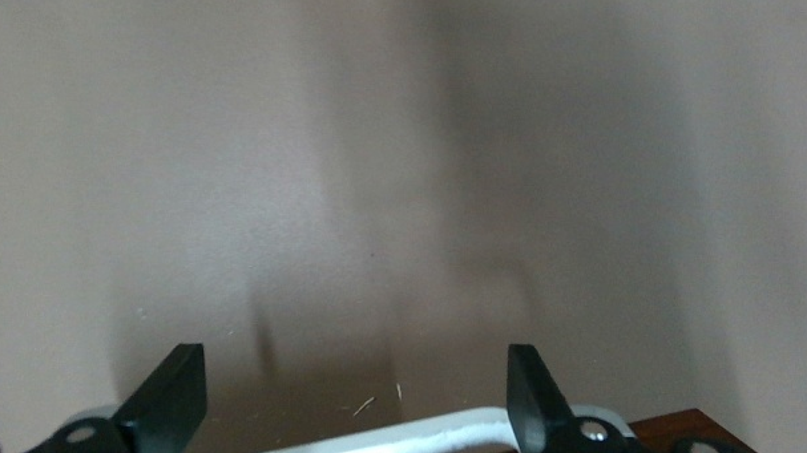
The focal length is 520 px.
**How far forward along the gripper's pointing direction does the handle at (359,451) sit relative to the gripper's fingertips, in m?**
0.009 metres from the fingertips.

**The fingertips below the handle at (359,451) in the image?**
Nope.

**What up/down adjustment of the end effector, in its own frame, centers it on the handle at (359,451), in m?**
You'd move 0.039 metres down.

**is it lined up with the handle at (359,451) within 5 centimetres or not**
Yep.

